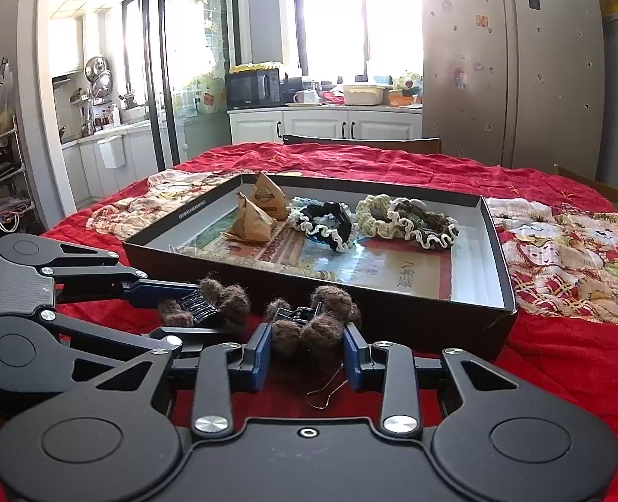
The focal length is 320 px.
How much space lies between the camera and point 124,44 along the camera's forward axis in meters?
2.772

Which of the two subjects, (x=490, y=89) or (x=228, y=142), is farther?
(x=228, y=142)

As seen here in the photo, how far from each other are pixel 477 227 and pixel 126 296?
32.9cm

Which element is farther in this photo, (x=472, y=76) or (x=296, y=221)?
(x=472, y=76)

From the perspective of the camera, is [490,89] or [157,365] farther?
[490,89]

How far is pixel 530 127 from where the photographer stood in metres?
1.108

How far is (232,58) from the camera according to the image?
2185 mm

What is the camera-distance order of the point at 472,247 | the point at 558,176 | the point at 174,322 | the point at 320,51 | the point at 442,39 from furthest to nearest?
1. the point at 320,51
2. the point at 442,39
3. the point at 558,176
4. the point at 472,247
5. the point at 174,322

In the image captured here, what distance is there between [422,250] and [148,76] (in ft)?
6.541

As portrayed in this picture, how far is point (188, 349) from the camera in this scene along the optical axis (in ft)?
0.499

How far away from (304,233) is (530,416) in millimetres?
300

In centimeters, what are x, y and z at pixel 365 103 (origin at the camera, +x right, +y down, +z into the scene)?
(35.4, -91.3, 182.8)

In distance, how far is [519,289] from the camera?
239mm

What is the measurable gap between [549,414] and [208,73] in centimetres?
253.5

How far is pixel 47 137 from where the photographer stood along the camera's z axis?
3.388 ft

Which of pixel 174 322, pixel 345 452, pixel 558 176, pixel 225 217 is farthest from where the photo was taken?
pixel 558 176

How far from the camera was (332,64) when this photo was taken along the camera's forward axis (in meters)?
2.141

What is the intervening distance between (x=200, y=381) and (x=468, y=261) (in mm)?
263

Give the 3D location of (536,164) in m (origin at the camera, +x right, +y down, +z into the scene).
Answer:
(1.040, -0.394, 1.161)

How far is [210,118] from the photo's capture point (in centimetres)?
214.3

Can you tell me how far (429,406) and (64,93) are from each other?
452.1 cm

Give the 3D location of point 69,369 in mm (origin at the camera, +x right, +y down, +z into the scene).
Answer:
(-89, 44, 89)

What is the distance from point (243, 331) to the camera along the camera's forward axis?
0.188 m
